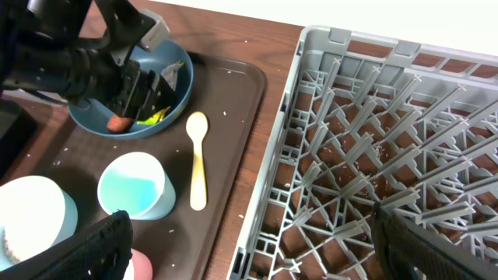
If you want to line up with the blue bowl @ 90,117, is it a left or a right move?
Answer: Left!
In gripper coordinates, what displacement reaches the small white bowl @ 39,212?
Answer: The gripper should go 29.1 cm to the left, 16.8 cm down and 20.1 cm forward.
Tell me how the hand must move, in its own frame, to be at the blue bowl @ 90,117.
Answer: In gripper coordinates, the offset from the fingertips to the blue bowl @ 90,117 is 25.3 cm to the left, 6.5 cm down and 30.8 cm forward.
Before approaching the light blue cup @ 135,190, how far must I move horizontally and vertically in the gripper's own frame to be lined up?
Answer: Aligning the claw with the light blue cup @ 135,190 in the gripper's frame takes 14.5 cm to the left and 12.5 cm down.
